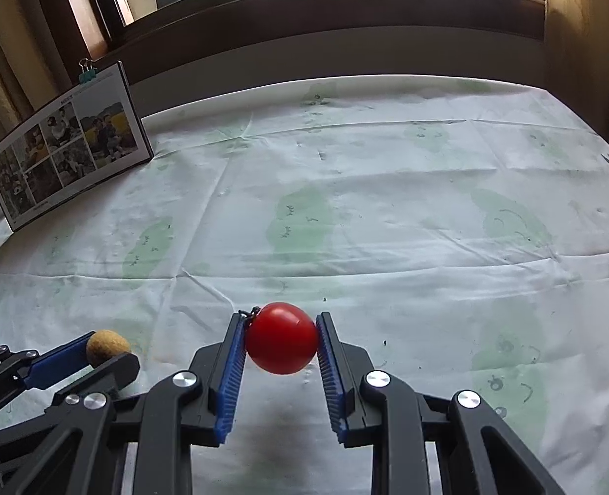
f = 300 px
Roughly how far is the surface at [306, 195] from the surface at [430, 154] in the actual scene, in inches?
4.7 in
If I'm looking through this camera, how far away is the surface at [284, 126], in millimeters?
320 mm
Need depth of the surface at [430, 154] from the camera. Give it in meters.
0.241 m
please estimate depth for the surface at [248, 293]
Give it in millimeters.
177 mm
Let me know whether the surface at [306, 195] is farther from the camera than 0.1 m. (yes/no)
yes
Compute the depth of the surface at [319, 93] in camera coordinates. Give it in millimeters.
356 mm
